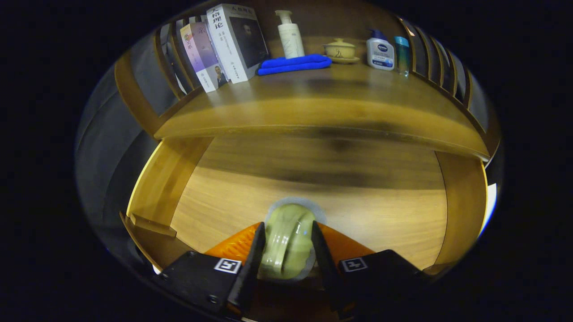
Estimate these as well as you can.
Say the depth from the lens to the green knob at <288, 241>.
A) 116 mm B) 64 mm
A
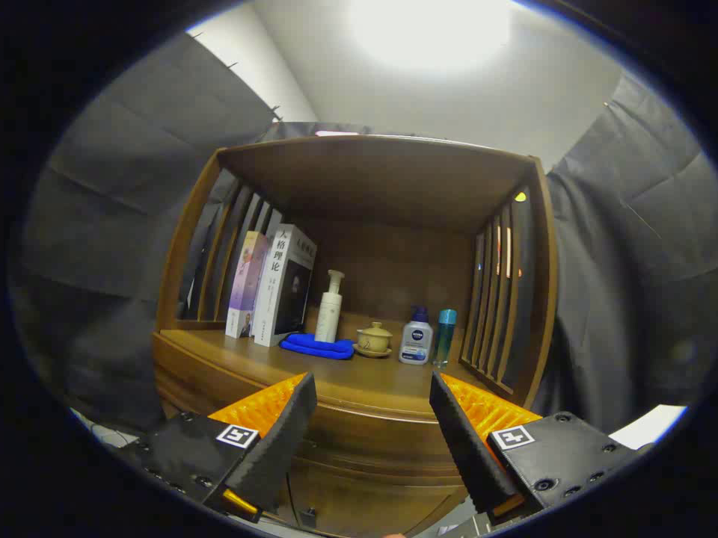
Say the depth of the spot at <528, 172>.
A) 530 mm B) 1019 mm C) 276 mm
C
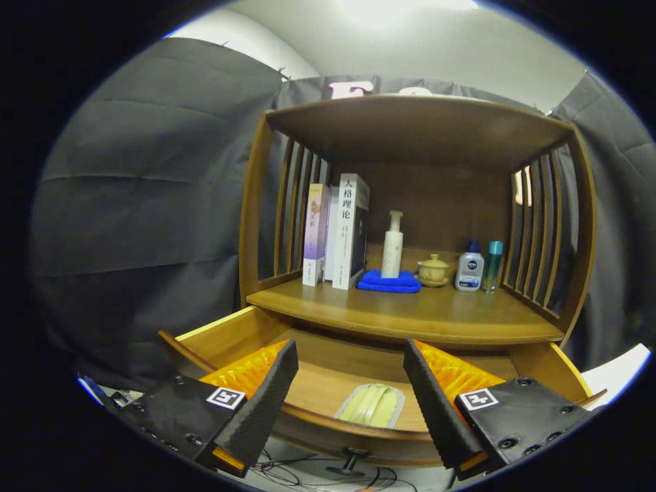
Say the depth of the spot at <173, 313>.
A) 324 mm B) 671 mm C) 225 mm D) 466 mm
B
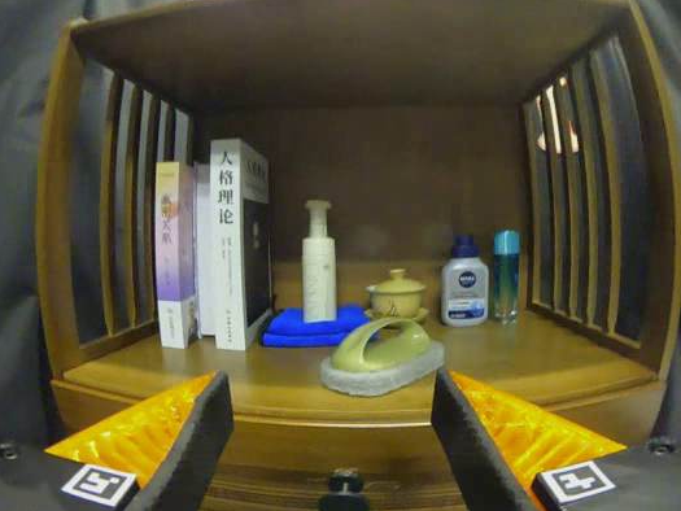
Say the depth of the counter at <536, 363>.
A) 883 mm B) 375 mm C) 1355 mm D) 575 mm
B
